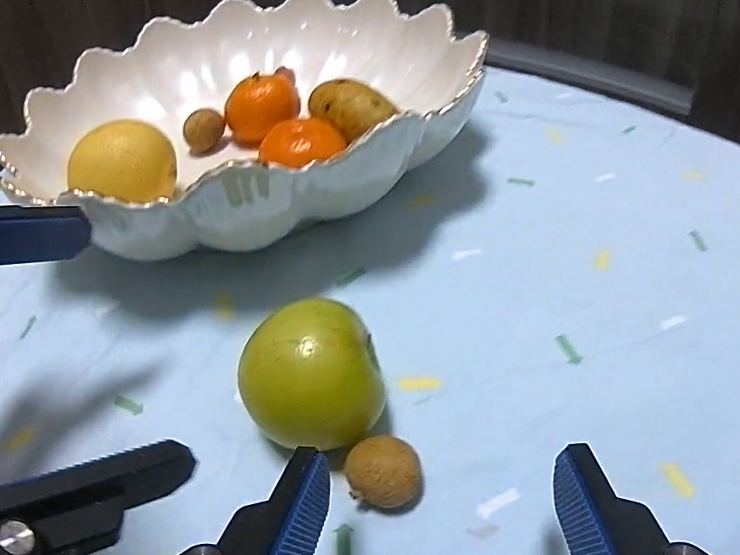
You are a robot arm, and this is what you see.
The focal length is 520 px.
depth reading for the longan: 15 cm
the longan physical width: 2 cm
